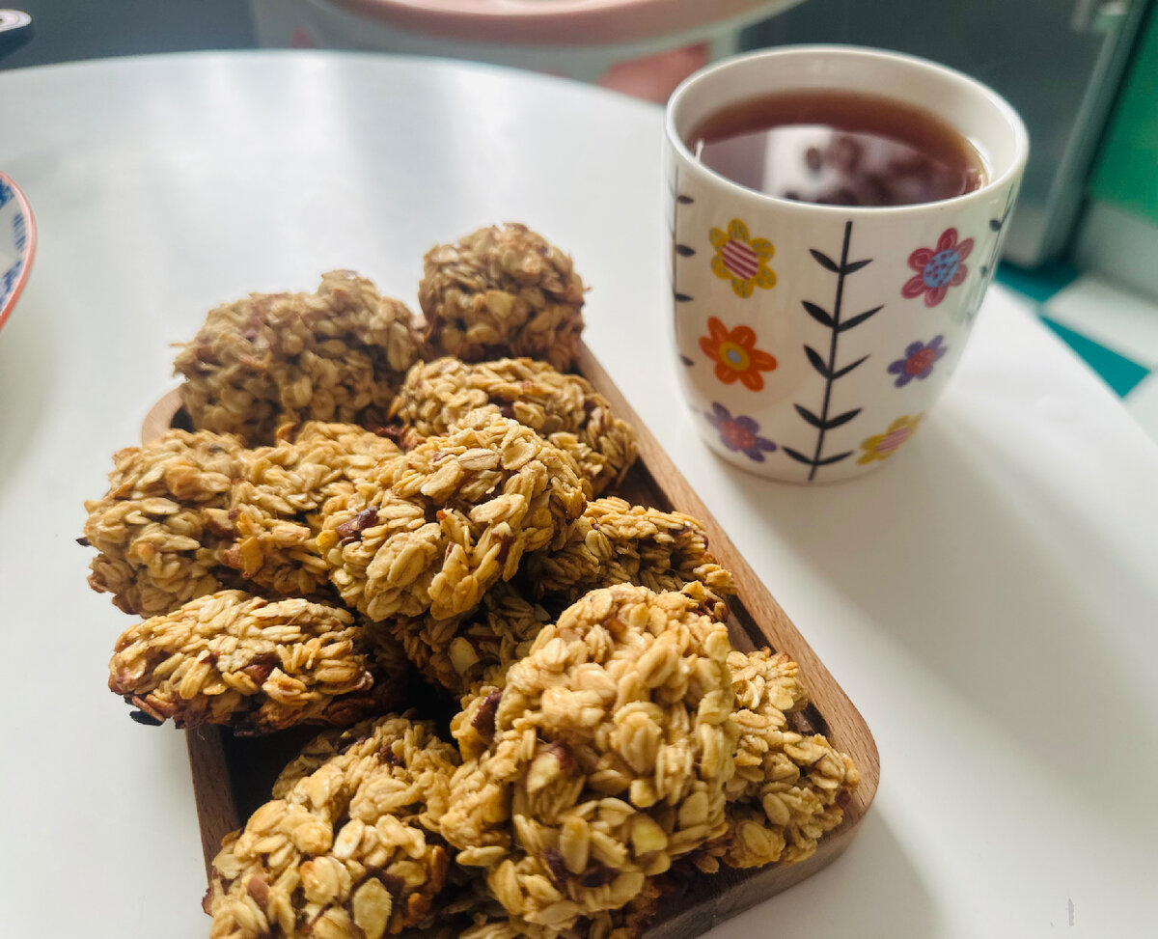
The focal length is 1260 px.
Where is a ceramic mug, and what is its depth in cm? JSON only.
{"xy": [828, 276], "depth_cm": 28.6}
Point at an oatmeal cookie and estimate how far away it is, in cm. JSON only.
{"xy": [597, 758], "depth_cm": 21.3}
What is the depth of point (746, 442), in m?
0.336
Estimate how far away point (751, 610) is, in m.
0.271
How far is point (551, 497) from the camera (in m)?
0.244
